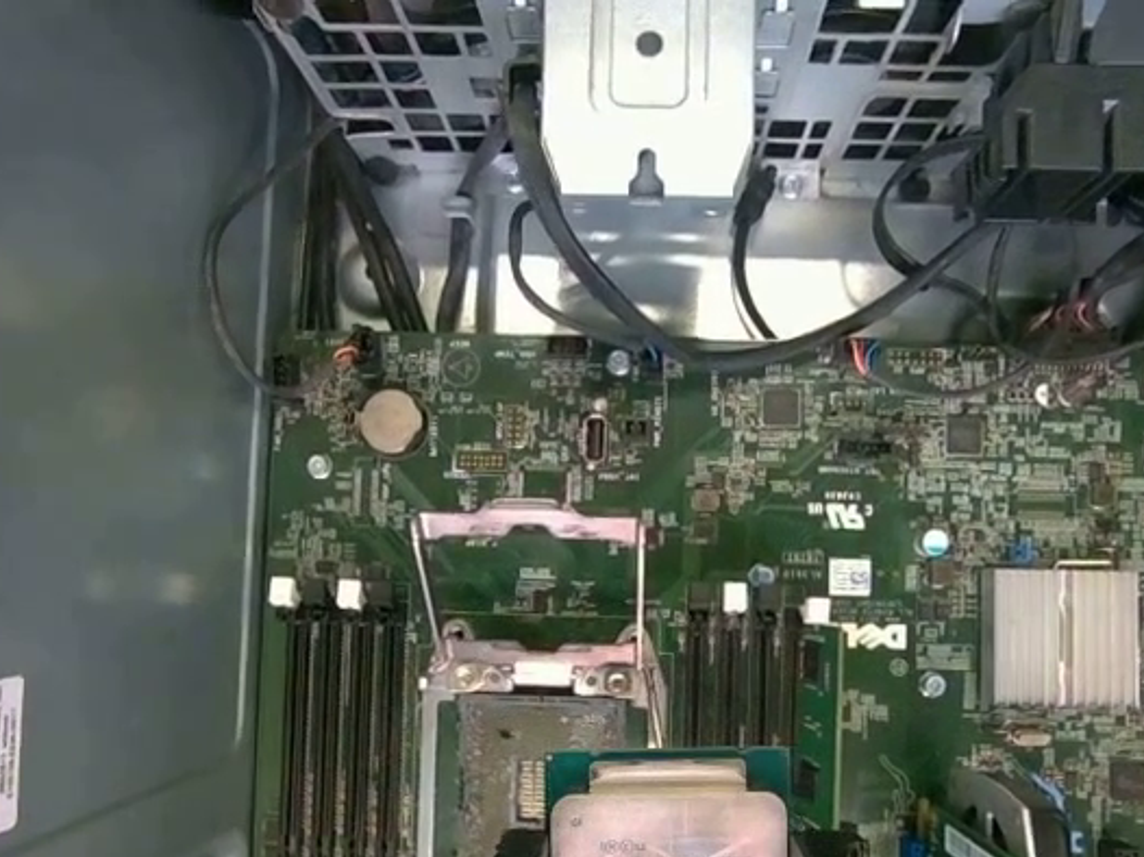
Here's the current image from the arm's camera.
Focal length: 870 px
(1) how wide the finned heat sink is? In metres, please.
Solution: About 0.045 metres
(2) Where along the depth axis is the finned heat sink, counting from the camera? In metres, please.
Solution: About 0.255 metres
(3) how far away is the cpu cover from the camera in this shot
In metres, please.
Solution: About 0.222 metres
